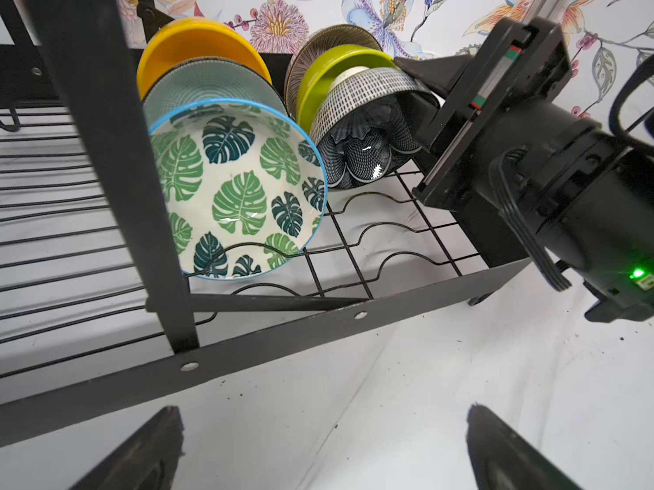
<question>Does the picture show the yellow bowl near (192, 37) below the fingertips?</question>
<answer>no</answer>
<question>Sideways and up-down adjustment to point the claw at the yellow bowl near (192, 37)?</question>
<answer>left by 9.6 centimetres and up by 12.6 centimetres</answer>
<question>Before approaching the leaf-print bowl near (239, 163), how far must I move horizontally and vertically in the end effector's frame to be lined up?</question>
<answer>left by 6.1 centimetres and up by 4.7 centimetres</answer>
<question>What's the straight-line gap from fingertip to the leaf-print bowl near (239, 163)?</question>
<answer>18.3 centimetres</answer>
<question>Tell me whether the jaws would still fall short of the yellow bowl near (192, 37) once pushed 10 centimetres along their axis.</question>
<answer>yes</answer>
